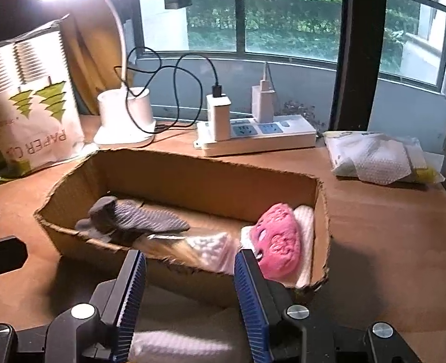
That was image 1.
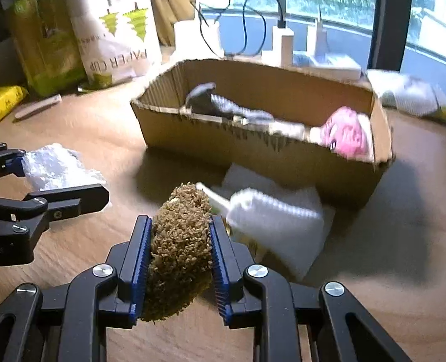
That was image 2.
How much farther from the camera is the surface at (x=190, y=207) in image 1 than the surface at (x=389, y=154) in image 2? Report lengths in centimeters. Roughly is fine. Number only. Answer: 15
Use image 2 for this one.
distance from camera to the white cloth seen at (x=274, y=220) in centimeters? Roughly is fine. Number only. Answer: 18
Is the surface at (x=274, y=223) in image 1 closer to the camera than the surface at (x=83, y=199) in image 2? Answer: No.
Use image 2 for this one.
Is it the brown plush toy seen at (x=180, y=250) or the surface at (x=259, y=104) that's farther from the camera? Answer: surface at (x=259, y=104)
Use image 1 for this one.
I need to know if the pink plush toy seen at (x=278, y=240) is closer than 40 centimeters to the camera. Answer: Yes.
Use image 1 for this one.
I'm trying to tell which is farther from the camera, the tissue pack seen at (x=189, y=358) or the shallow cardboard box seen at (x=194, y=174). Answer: shallow cardboard box
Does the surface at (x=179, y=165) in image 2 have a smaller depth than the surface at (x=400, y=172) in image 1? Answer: Yes.
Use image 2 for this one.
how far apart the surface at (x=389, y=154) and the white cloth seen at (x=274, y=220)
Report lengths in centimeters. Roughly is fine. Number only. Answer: 12
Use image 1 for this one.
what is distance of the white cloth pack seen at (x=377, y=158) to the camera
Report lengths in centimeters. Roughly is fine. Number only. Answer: 38
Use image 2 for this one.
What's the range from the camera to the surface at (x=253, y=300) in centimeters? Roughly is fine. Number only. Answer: 8
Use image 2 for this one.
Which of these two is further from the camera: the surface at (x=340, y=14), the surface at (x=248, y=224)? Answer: surface at (x=340, y=14)
